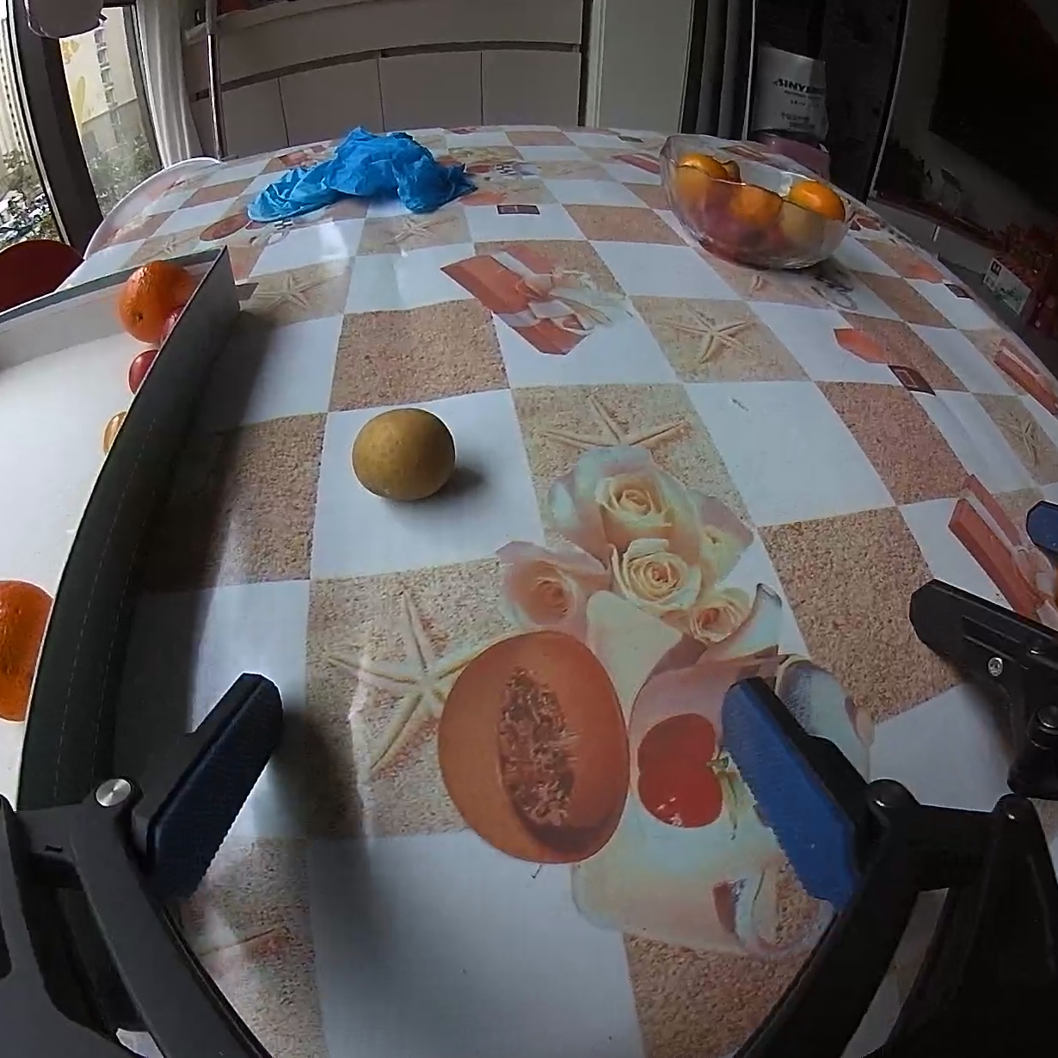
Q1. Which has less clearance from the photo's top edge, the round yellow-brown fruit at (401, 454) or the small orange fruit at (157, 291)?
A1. the small orange fruit

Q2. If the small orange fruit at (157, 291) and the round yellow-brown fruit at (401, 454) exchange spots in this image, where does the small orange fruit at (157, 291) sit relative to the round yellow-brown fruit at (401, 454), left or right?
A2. right

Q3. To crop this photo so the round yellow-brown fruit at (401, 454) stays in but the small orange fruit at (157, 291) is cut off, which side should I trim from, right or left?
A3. left

